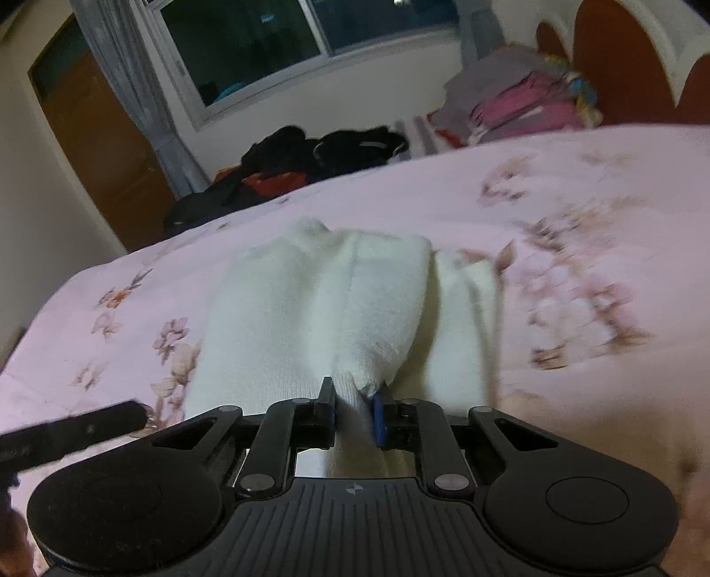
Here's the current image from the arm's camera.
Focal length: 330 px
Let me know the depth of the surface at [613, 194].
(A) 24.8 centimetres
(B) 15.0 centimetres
(A) 24.8 centimetres
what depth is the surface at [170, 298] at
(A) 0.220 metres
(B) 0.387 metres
(B) 0.387 metres
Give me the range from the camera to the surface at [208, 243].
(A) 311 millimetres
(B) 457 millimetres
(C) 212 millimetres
(B) 457 millimetres
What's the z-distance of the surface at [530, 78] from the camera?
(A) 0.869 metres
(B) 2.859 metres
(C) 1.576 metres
(A) 0.869 metres
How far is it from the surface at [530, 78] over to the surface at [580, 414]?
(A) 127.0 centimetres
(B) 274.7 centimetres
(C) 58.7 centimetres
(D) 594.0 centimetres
(A) 127.0 centimetres
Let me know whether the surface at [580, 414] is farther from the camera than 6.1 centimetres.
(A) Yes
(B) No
(A) Yes
